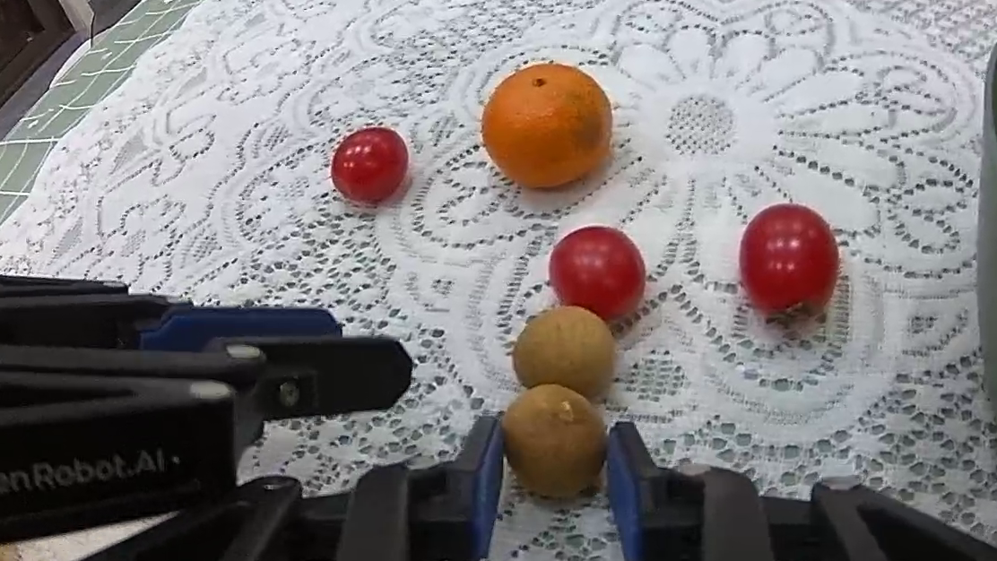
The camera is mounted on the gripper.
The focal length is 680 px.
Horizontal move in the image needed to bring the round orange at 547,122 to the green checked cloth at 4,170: left.
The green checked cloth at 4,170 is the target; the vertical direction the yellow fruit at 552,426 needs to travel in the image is up.
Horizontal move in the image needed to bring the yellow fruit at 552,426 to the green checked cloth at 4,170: left.
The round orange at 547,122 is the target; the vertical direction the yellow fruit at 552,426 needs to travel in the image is up.
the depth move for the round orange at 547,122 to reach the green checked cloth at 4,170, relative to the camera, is farther
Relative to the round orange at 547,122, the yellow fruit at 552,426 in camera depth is closer.
